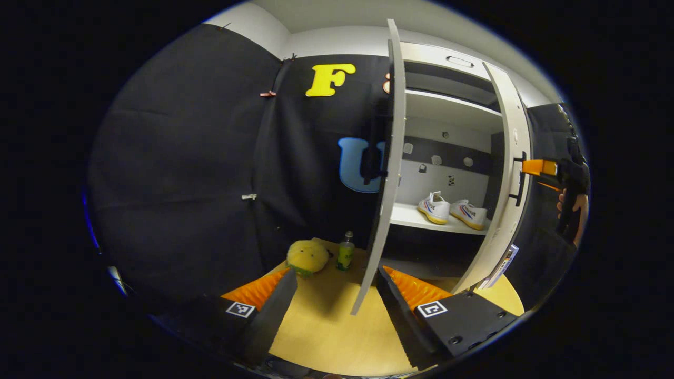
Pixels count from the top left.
Ranking the spot at (330, 309) and the yellow plush at (308, 258) by distance from the camera, which comes out farther?
=> the yellow plush at (308, 258)
Pick the farther one: the spot at (417, 184) or the spot at (381, 250).
=> the spot at (417, 184)
Distance from camera to the spot at (225, 224) minus distance to the small bottle at (346, 252): what is it?
=> 10.6 centimetres
Checking: how far is the spot at (438, 213) from my camera right now?
=> 43.7 centimetres
How far back from the lens is the spot at (213, 283)?
=> 59.3 centimetres
Tell me the distance from the camera to the spot at (372, 306).
=> 41.4 centimetres
